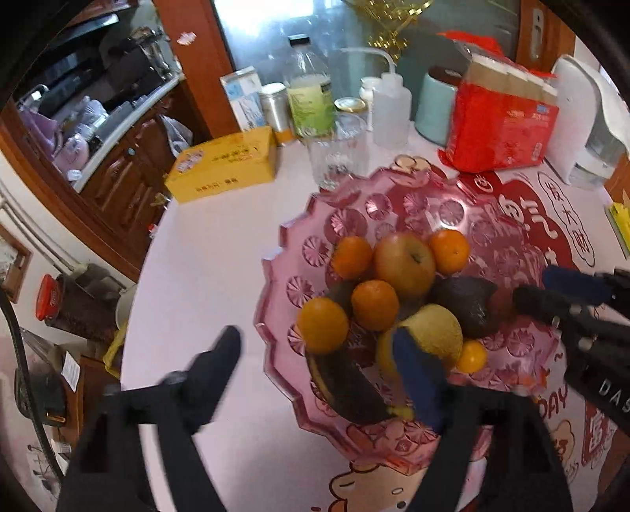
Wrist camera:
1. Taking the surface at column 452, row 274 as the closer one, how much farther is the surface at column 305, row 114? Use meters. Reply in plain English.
My estimate is 0.090 m.
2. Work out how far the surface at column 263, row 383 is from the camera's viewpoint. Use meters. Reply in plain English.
It's roughly 0.218 m from the lens.
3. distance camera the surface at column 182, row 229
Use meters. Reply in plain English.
It's 0.338 m away.
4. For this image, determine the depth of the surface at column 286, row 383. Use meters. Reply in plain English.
Depth: 0.153 m.
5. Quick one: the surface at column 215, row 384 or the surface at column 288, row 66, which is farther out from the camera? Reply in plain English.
The surface at column 288, row 66 is more distant.
